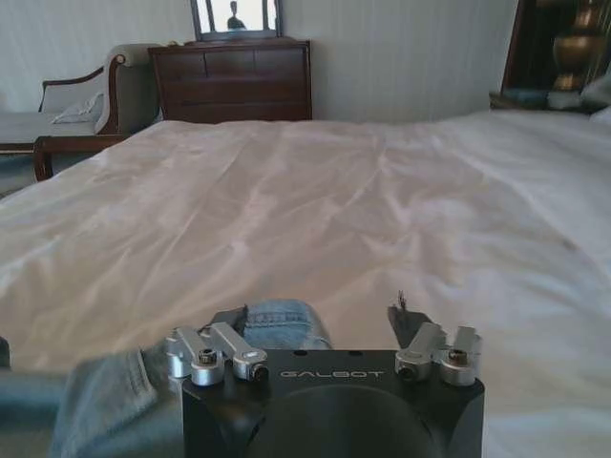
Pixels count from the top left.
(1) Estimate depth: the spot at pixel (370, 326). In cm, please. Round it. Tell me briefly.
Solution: Around 42 cm.
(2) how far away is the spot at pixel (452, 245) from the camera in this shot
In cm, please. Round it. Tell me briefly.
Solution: Estimated at 55 cm.
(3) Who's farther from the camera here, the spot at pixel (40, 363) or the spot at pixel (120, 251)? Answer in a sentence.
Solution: The spot at pixel (120, 251) is the more distant one.
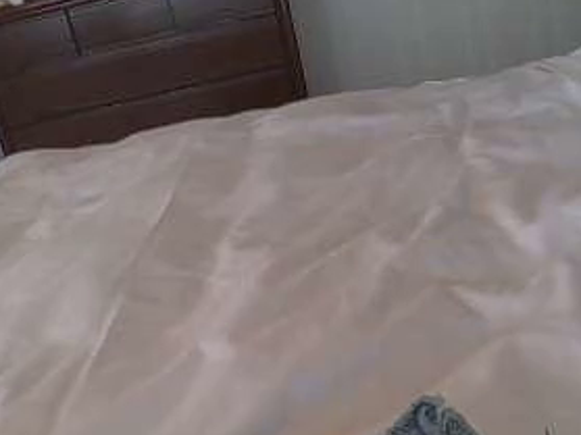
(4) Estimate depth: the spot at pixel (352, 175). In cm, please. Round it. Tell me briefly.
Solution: Around 101 cm.
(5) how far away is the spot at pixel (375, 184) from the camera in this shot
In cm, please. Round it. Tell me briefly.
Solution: Estimated at 98 cm.
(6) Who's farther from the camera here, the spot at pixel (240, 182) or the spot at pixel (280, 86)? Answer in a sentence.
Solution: The spot at pixel (280, 86) is the more distant one.
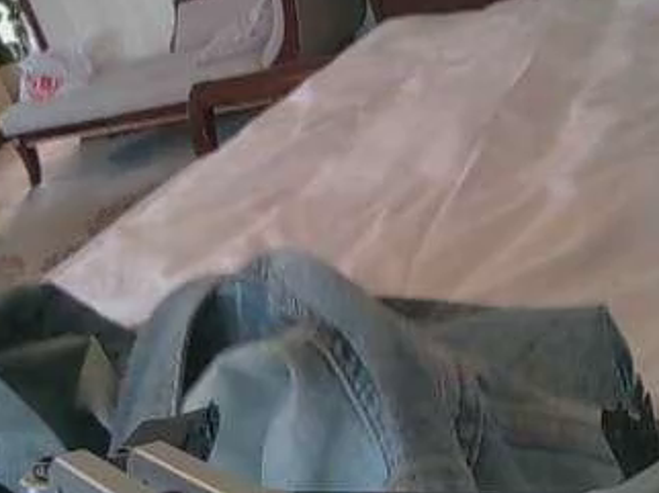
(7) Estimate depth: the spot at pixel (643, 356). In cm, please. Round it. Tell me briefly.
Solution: Around 49 cm.
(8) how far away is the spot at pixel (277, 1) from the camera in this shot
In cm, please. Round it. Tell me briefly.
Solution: Estimated at 306 cm.
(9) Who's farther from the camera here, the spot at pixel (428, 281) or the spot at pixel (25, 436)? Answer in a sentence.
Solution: The spot at pixel (428, 281) is the more distant one.
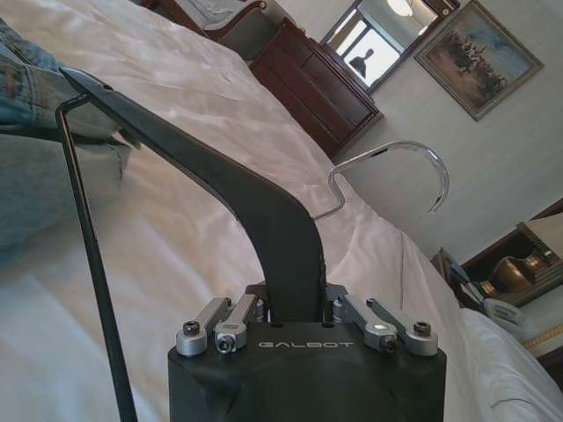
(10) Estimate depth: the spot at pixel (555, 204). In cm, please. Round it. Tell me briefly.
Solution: Around 284 cm.
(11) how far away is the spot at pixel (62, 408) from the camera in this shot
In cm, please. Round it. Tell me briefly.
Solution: Estimated at 28 cm.
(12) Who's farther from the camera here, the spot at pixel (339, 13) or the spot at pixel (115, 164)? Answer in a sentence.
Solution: The spot at pixel (339, 13) is the more distant one.
